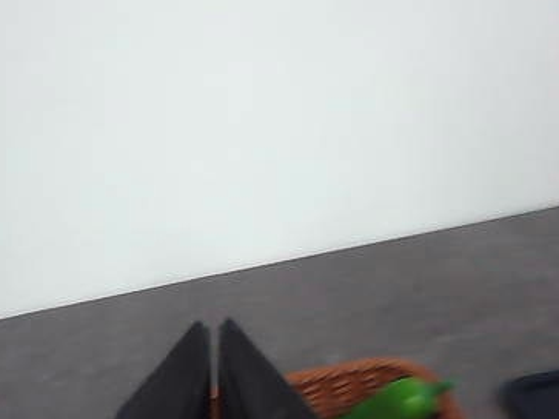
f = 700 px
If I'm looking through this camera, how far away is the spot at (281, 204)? It's about 79.4 cm away.
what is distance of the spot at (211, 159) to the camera I'd estimate 75.5 cm.
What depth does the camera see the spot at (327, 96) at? 76.3 cm, roughly.
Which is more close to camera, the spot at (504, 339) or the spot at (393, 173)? That would be the spot at (504, 339).
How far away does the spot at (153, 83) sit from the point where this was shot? I'd estimate 71.1 cm.
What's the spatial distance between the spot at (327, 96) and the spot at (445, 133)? About 15.1 cm apart.
